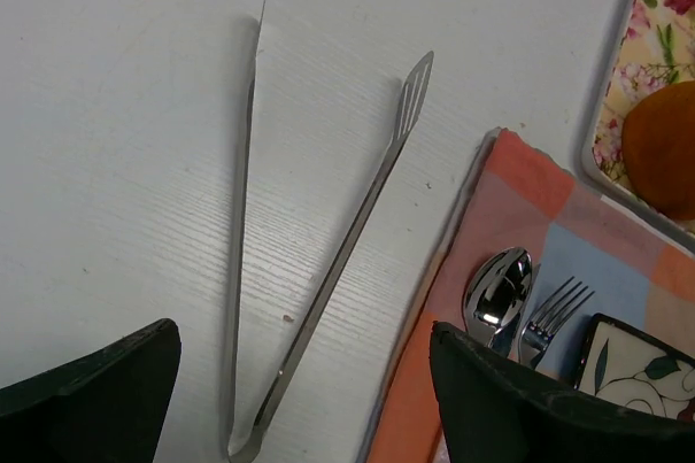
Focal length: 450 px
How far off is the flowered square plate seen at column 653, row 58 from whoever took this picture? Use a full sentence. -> From the viewpoint of this photo, the flowered square plate seen at column 653, row 58 is 0.383 meters away.
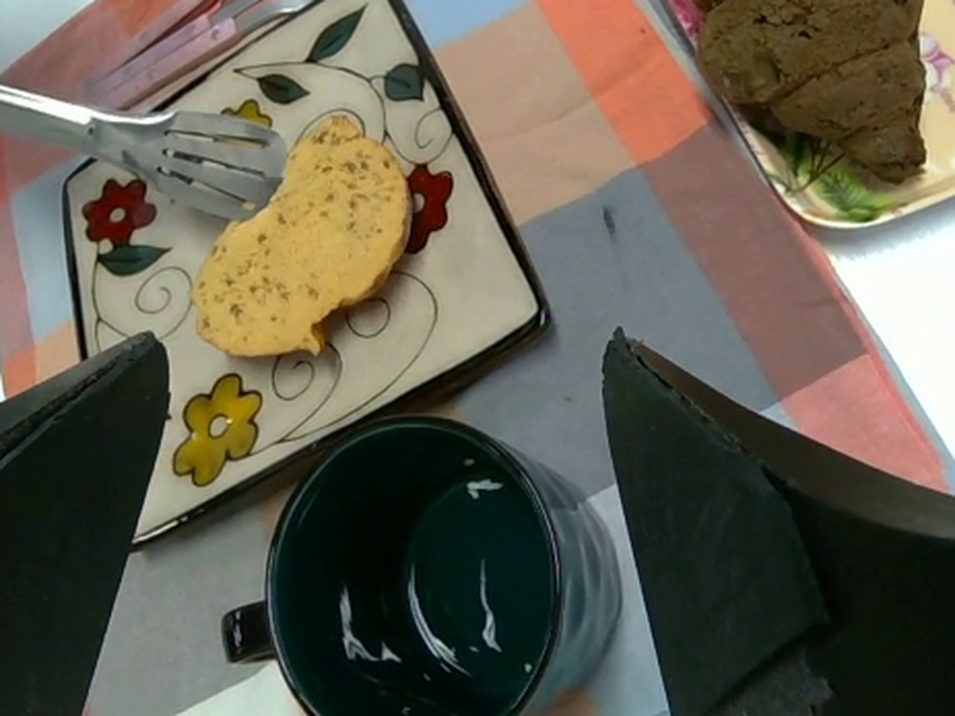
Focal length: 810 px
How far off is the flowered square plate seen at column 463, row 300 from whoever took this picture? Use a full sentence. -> From the viewpoint of this photo, the flowered square plate seen at column 463, row 300 is 0.314 meters away.
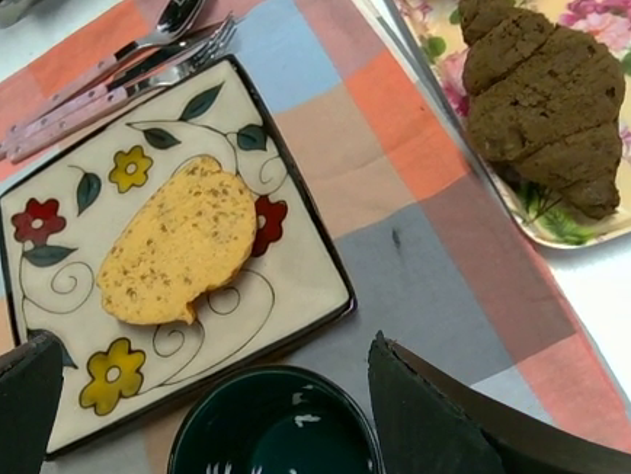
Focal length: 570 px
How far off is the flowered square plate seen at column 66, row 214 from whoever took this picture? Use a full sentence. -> From the viewpoint of this photo, the flowered square plate seen at column 66, row 214 is 0.411 meters away.
